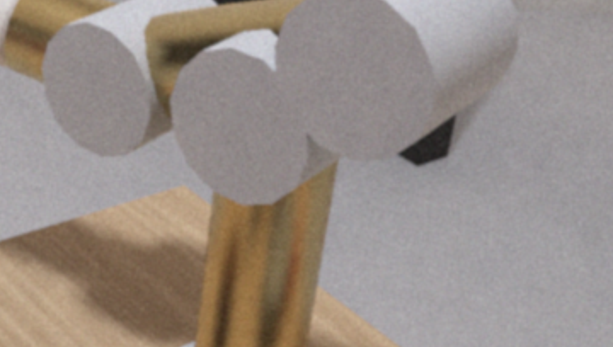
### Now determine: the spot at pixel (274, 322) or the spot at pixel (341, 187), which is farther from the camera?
the spot at pixel (341, 187)

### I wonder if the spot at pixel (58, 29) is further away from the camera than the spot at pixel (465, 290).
no

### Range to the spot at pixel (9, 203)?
roughly 2.05 m

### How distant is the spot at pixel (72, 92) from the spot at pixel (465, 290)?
roughly 1.46 m

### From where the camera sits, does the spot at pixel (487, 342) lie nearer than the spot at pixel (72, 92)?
no

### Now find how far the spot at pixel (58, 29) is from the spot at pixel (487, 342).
roughly 1.37 m

